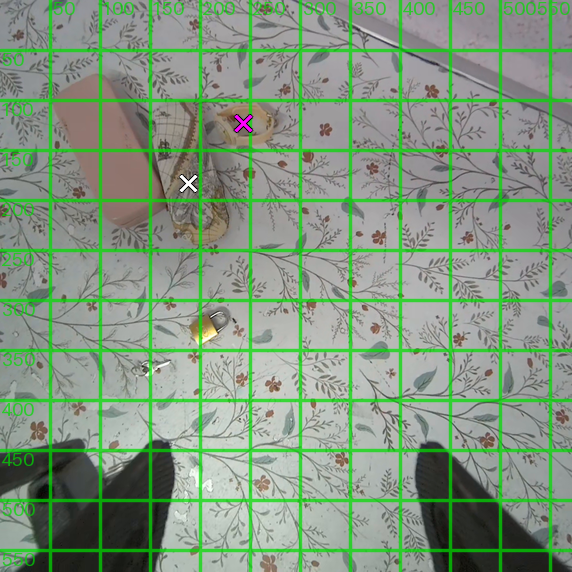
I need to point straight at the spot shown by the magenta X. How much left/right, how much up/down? Left by 5.9cm and up by 7.0cm
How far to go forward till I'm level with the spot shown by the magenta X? 36.8cm
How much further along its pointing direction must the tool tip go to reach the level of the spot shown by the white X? 29.1cm
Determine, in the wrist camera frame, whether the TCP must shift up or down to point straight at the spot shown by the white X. Up
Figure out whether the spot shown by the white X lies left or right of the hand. Left
